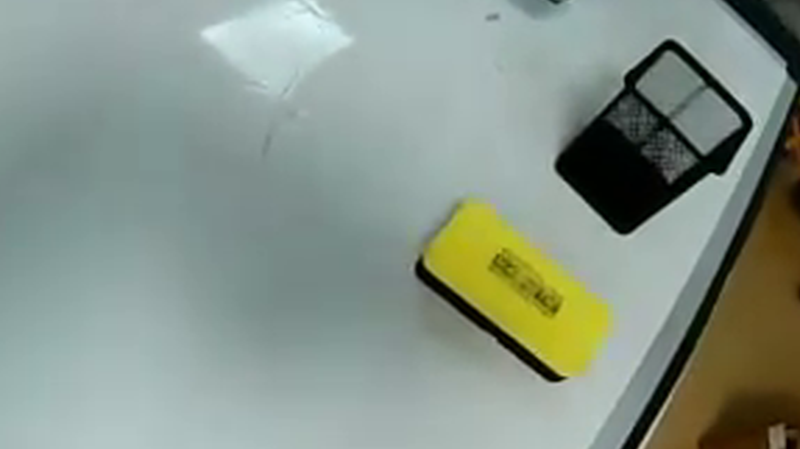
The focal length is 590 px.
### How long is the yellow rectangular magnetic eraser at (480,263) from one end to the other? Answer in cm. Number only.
10.8

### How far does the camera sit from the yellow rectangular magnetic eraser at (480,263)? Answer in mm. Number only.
317

